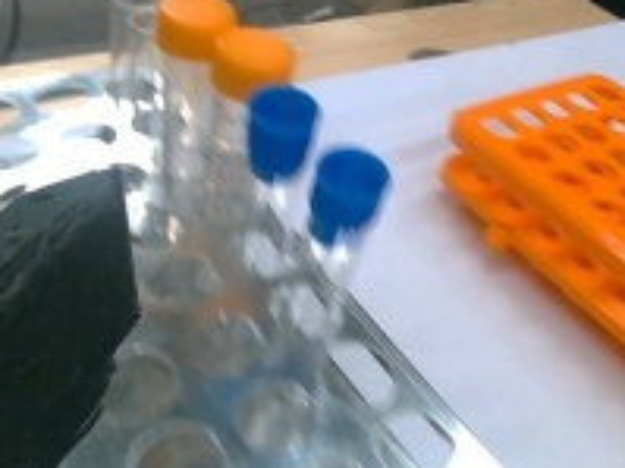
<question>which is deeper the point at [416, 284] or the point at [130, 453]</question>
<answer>point at [416, 284]</answer>
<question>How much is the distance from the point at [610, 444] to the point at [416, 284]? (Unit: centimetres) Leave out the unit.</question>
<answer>10.0</answer>
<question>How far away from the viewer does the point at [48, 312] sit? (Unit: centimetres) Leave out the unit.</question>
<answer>7.4</answer>
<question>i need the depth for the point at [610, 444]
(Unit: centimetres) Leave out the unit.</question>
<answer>25.1</answer>
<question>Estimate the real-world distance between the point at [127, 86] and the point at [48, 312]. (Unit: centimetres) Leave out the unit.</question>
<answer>19.1</answer>
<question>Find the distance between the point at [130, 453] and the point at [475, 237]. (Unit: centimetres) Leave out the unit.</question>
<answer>21.7</answer>
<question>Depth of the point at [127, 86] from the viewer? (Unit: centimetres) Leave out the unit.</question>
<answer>25.0</answer>
